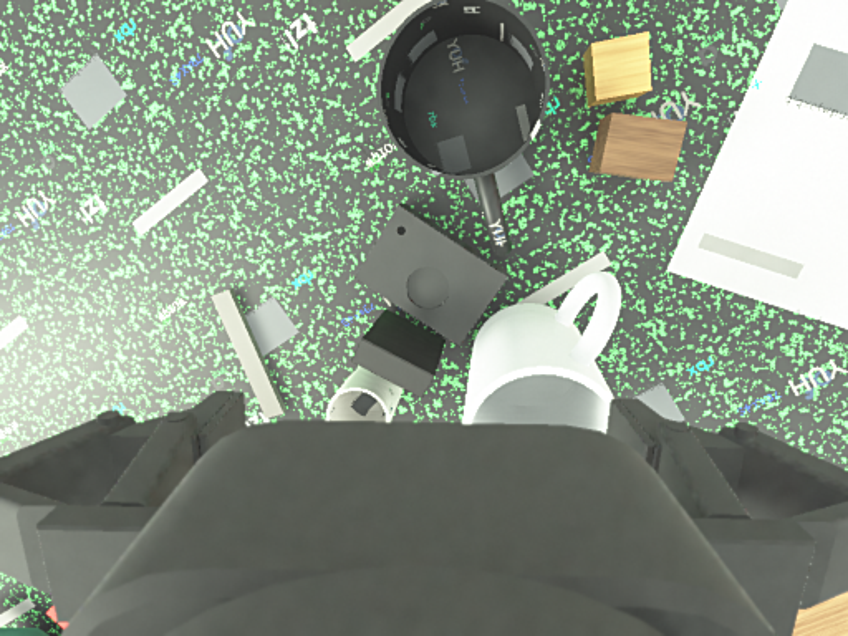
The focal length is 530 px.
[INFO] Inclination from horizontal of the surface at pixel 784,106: 0°
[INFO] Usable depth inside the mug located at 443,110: 6 centimetres
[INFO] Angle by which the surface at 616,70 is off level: 0°
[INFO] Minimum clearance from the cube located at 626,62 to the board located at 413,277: 10 centimetres
